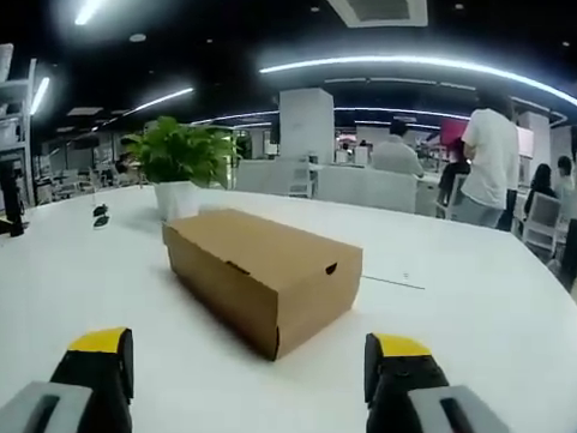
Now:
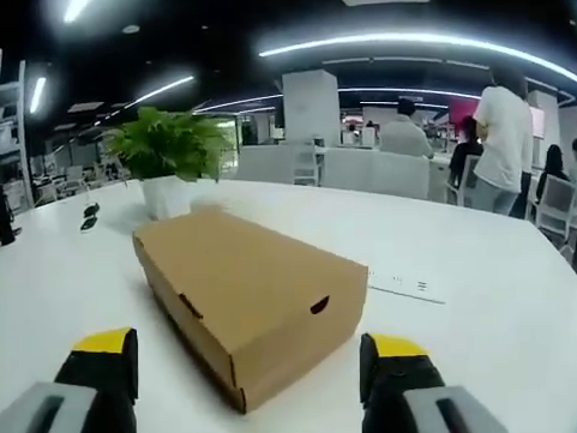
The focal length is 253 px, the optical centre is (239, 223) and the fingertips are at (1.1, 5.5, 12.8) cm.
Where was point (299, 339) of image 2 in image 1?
[317, 294]
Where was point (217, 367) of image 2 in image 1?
[255, 316]
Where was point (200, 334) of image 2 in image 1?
[240, 292]
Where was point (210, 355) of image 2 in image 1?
[248, 308]
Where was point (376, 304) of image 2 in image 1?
[369, 289]
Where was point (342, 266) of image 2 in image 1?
[344, 247]
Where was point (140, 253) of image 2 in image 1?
[172, 240]
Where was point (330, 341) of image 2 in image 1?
[336, 306]
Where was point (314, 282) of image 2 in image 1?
[325, 256]
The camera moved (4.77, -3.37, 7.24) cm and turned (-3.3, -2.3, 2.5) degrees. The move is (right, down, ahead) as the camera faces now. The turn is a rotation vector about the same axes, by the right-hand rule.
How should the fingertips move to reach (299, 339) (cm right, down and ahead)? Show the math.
Match in image 1: (317, 294)
Lens distortion: too large to triangulate
Depth by eye ≈ 17.8 cm
Right of the camera ≈ 4.6 cm
Down from the camera ≈ 9.0 cm
From the fingertips = (right, down, depth) - fingertips = (4.6, 9.0, 17.8) - (1.1, 5.5, 12.8) = (3.5, 3.5, 5.0) cm
Between the fingers? no
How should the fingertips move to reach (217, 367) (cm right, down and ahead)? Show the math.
Match in image 1: (255, 316)
Lens distortion: too large to triangulate
Depth by eye ≈ 17.2 cm
Right of the camera ≈ -1.7 cm
Down from the camera ≈ 11.2 cm
From the fingertips = (right, down, depth) - fingertips = (-1.7, 11.2, 17.2) - (1.1, 5.5, 12.8) = (-2.8, 5.7, 4.4) cm
Between the fingers? no
